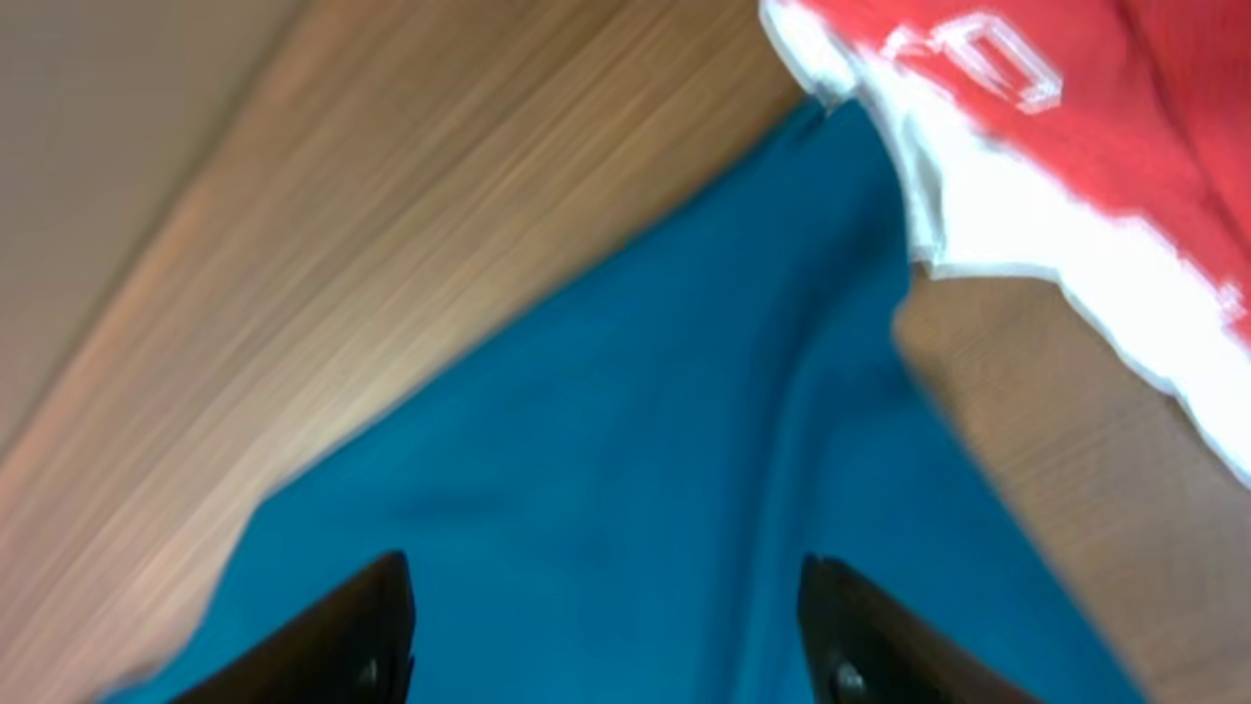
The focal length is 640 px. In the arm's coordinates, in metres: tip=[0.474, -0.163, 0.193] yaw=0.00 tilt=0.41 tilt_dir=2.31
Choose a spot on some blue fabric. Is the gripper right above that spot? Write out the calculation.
Blue fabric: at (685, 433)
Where the gripper would land: (747, 375)
Error right in the image ≈ -0.028 m
Error up in the image ≈ -0.029 m
Image right, in the arm's axes = (cos(yaw), sin(yaw)) = (cos(0.00), sin(0.00)) = (1.000, 0.000)
Image up, in the arm's axes = (-sin(yaw), cos(yaw)) = (0.000, 1.000)
Move = error right × image right + error up × image up = -0.028 × (1.000, 0.000) + (-0.029) × (0.000, 1.000) = (-0.028, -0.029) m
Target = tip + move = (0.474, -0.163) + (-0.028, -0.029) = (0.446, -0.192) m
Length of the move = √((-0.028)² + (-0.029)²) = 0.040 m
Lined up (within 0.02 m)? 0.040 ≥ 0.02, so no
